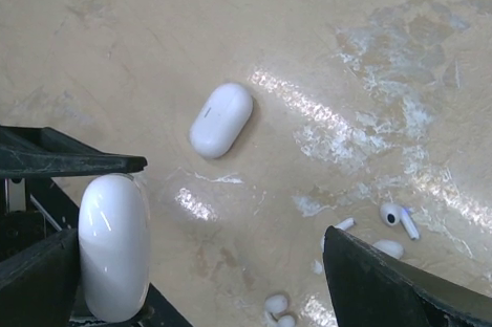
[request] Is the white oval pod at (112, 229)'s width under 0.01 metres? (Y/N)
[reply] N
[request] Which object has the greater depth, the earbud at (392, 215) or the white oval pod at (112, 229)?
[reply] the earbud
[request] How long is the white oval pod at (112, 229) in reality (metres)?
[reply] 0.051 metres
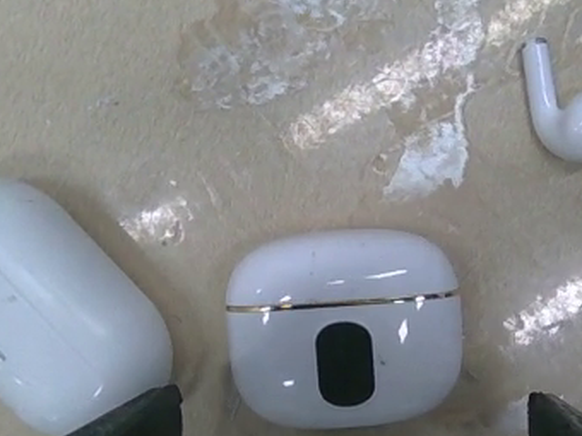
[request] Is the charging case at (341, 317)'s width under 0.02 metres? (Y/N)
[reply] N
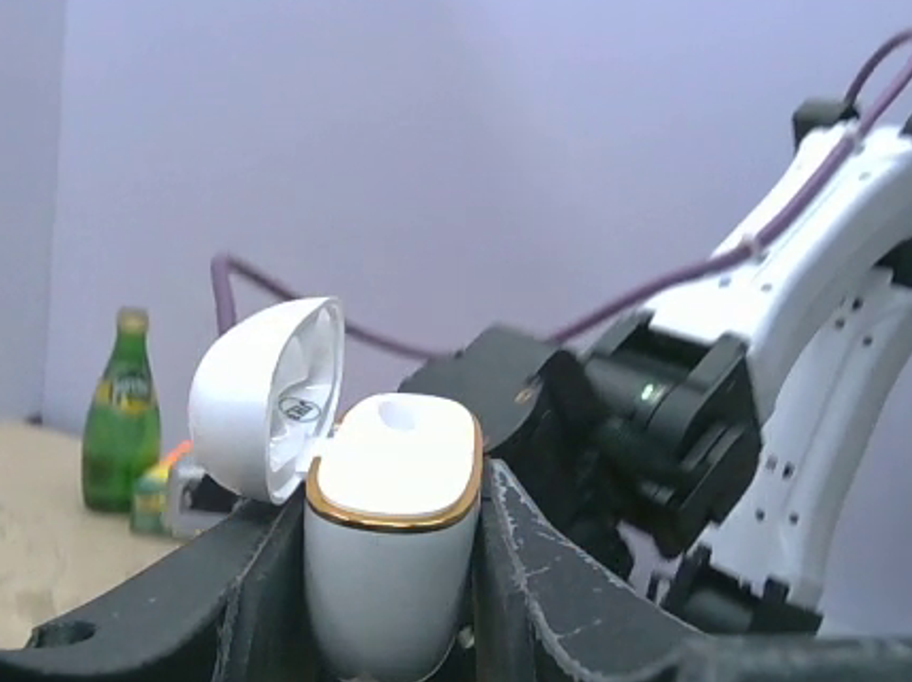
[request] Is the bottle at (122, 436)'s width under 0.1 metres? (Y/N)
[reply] Y
